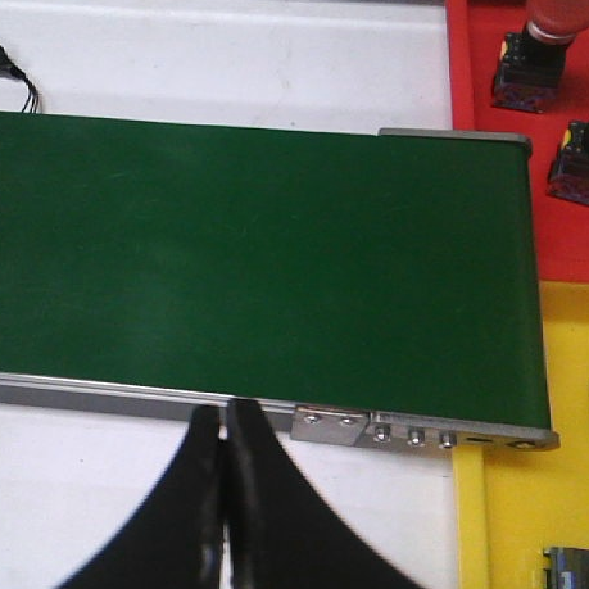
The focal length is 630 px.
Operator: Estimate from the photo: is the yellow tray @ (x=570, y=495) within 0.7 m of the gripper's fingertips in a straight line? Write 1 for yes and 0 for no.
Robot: 1
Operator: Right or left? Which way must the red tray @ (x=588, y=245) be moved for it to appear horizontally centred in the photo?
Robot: Left
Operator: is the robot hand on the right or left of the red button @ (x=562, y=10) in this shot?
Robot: Left
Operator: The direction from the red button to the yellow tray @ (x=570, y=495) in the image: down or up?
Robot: Down
